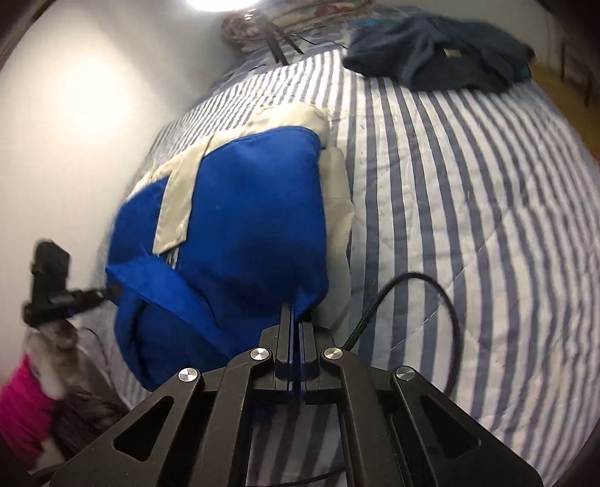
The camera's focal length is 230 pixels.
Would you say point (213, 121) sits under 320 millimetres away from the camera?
No
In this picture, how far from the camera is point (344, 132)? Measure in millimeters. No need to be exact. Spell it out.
Two hundred seven millimetres
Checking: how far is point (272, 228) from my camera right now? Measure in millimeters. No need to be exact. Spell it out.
One hundred thirty-eight millimetres
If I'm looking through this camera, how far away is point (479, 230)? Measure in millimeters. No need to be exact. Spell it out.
One hundred seven millimetres
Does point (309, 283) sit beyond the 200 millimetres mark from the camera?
No
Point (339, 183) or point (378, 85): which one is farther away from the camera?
Point (378, 85)
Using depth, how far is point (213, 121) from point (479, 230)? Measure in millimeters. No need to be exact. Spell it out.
Five hundred five millimetres
